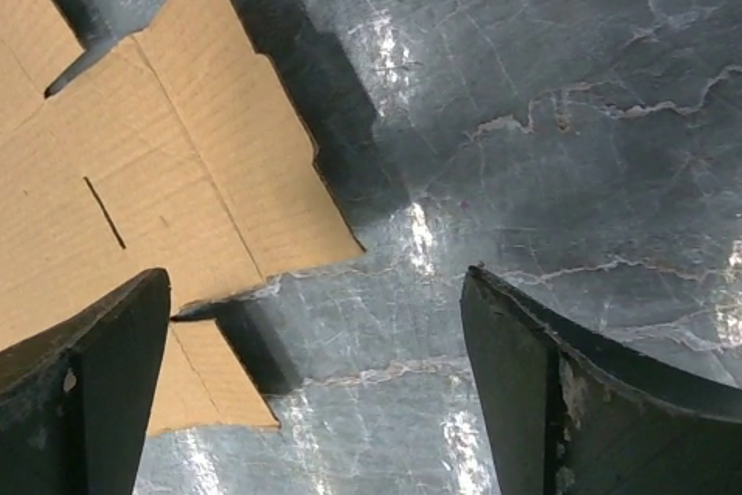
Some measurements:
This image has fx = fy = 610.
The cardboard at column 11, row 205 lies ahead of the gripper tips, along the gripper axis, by 3.2 in.
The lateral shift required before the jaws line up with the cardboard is 5.0 in left.
